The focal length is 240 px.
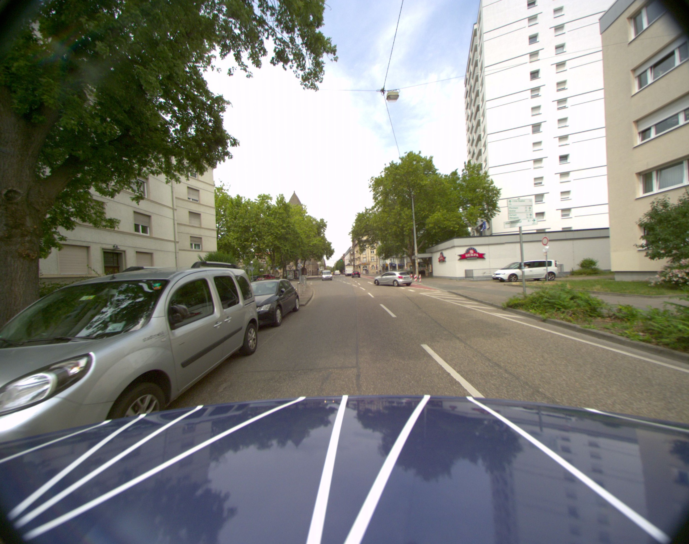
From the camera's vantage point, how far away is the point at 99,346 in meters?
2.29

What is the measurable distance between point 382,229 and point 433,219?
10489mm

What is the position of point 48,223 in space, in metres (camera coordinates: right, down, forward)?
(-7.71, -1.33, 6.28)

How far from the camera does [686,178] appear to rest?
11.1 metres

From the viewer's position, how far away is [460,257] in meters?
24.9

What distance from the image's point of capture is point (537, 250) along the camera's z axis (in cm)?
2427

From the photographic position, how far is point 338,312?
981 cm

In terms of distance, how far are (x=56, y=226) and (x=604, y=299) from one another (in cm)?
1968

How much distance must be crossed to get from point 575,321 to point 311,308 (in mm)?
9198

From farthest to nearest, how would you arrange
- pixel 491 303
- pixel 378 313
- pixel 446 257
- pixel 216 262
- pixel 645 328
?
1. pixel 446 257
2. pixel 216 262
3. pixel 491 303
4. pixel 378 313
5. pixel 645 328

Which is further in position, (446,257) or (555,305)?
(446,257)

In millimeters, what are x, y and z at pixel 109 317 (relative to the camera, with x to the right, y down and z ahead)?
(-3529, 633, 3614)

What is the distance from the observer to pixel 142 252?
18.4m

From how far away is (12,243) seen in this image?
200 inches

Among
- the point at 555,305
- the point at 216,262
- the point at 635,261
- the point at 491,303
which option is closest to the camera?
the point at 555,305

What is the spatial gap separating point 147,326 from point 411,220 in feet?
106

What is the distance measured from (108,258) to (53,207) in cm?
1332

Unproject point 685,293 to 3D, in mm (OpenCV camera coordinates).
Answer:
(12425, 669, 8837)

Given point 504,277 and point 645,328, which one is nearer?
point 645,328

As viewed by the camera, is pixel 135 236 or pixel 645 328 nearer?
pixel 645 328

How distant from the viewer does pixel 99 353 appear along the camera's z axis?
2271mm

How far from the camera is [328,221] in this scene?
72.2 metres

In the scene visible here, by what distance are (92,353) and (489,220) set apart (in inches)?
1697
